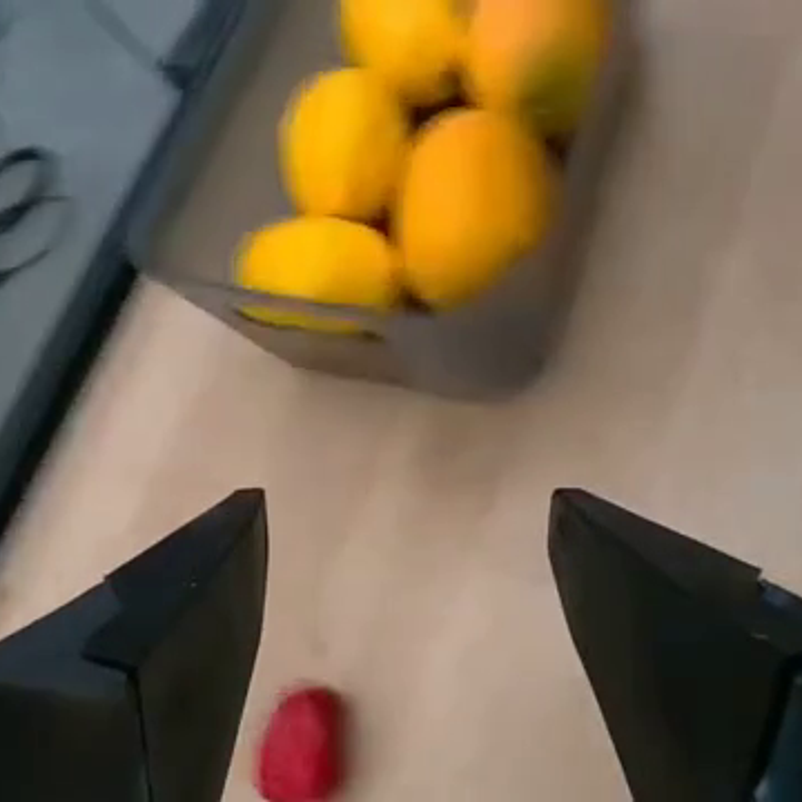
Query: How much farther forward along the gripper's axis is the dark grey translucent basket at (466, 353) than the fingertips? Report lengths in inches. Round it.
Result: Around 5 in
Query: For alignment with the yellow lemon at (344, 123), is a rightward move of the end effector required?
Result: No
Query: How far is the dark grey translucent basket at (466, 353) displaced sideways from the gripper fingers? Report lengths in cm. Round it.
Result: Right 3 cm
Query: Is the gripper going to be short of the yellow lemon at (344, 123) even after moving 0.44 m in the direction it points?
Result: No
